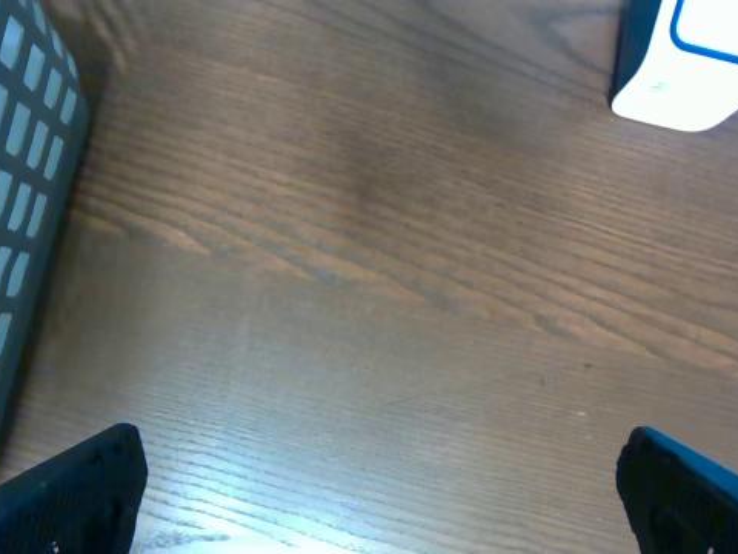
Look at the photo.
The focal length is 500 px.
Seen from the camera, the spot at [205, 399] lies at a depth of 35 cm.
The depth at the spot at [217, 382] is 35 cm.
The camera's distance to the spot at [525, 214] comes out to 38 cm.
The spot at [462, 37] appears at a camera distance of 39 cm.
